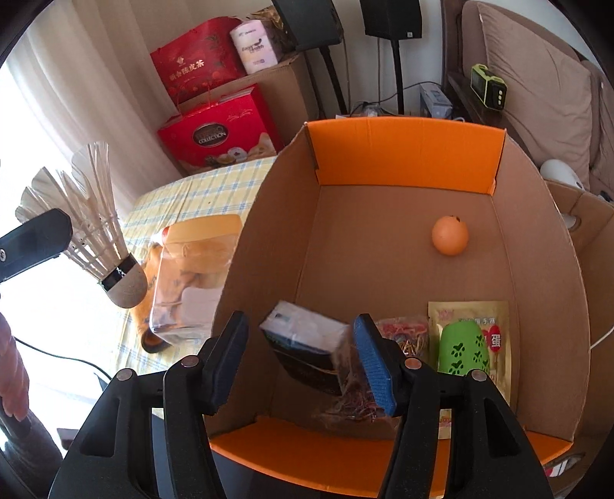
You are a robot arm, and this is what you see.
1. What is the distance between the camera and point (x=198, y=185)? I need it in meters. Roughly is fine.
roughly 0.39 m
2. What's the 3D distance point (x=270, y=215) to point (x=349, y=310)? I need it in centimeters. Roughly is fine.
roughly 11 cm
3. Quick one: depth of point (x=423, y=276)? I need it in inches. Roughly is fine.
roughly 8 in
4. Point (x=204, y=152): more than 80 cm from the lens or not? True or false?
false
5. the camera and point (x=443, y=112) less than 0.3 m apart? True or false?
false
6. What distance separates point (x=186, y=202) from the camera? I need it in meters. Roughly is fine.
roughly 0.38 m
